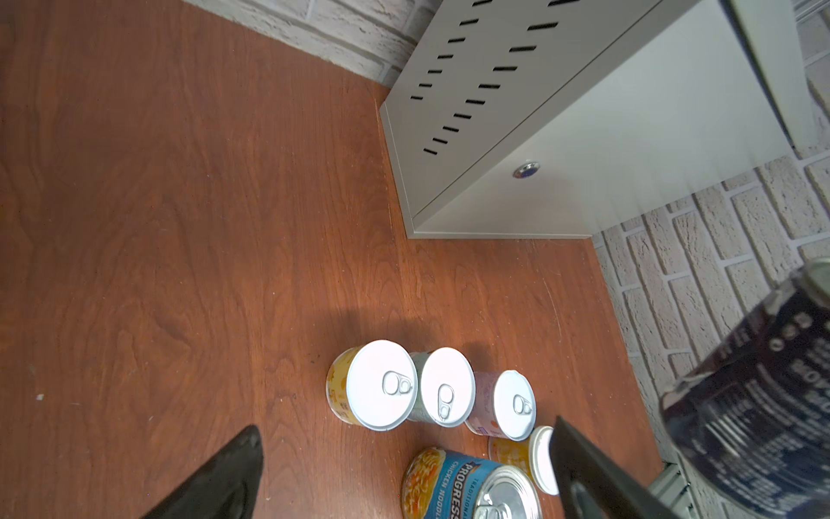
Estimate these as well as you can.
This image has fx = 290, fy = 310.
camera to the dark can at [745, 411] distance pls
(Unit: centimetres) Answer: about 14.1 centimetres
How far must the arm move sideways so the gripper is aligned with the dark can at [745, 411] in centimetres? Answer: right: 16.5 centimetres
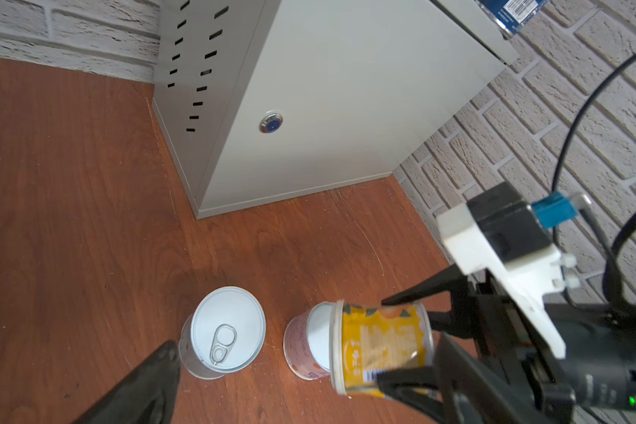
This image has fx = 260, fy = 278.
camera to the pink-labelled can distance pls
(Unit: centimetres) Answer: about 30.3 centimetres
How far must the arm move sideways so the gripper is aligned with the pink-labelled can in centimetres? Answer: right: 0.3 centimetres
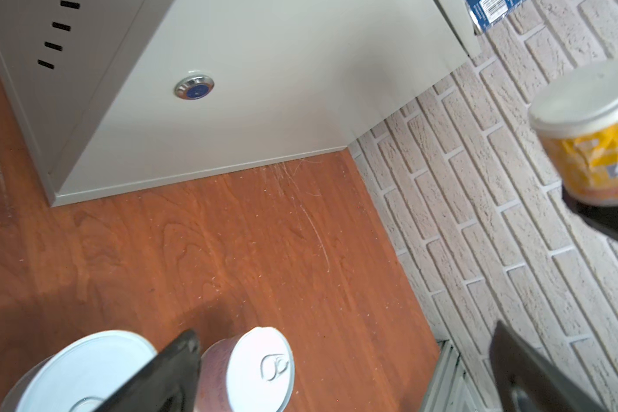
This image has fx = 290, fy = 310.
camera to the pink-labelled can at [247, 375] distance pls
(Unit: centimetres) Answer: about 26.5 centimetres
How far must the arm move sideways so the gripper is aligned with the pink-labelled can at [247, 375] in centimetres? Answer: left: 8.7 centimetres
